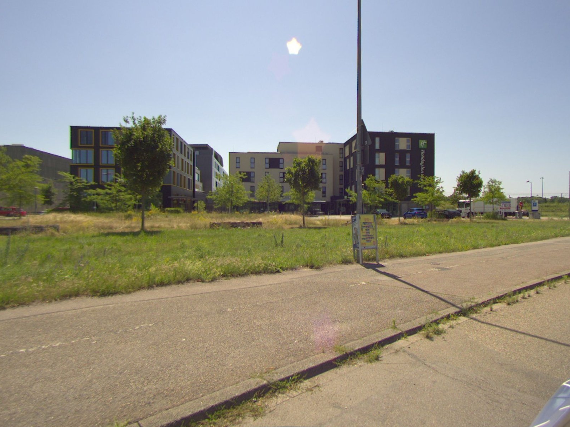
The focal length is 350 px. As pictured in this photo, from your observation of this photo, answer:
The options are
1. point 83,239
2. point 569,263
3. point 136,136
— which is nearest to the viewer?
point 569,263

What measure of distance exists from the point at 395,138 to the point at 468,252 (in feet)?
204

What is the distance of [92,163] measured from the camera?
65.4 m

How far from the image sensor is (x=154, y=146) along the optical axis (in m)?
19.4

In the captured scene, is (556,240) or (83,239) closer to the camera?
(83,239)

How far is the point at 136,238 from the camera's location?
14.8m

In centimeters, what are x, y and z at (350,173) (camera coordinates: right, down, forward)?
(1424, -839, 7723)

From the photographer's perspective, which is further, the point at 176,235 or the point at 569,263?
the point at 176,235

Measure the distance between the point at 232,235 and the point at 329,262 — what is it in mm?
8629

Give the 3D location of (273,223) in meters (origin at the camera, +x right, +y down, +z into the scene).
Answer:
(-0.82, 0.70, 25.31)

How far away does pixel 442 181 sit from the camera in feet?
162

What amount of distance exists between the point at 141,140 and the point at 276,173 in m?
58.9

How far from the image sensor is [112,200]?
150 feet

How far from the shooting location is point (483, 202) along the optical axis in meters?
59.8

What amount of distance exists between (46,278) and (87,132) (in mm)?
69079

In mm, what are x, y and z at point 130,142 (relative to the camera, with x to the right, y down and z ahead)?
(-8423, -3719, 19439)

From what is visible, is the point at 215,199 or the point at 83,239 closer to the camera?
the point at 83,239

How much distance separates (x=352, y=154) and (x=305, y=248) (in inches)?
2643

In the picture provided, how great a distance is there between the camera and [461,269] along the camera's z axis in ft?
26.7

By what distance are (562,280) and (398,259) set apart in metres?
3.62

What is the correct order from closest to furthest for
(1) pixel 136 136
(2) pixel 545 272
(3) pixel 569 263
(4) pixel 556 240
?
(2) pixel 545 272
(3) pixel 569 263
(4) pixel 556 240
(1) pixel 136 136

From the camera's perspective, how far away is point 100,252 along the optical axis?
10441 mm

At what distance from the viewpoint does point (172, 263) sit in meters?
7.50
